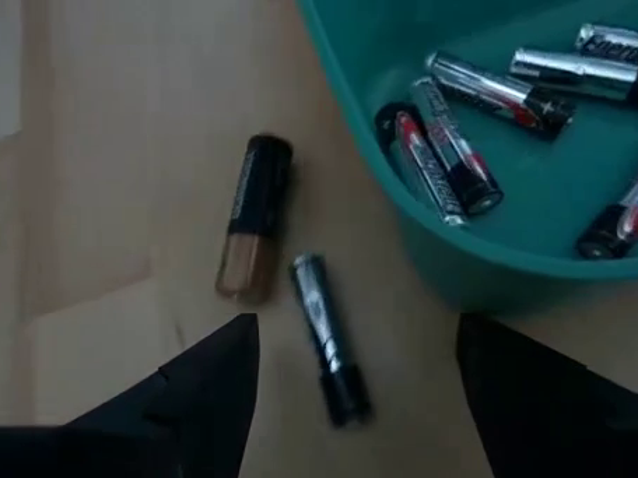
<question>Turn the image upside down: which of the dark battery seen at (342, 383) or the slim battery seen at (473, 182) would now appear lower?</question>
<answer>the slim battery</answer>
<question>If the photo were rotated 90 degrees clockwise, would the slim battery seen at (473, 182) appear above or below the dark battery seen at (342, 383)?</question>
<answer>below</answer>
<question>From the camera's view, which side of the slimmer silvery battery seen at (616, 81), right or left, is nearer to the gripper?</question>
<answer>left</answer>
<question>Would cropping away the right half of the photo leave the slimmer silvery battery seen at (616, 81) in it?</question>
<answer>no</answer>
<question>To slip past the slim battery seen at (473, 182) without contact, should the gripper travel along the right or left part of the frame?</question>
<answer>left</answer>
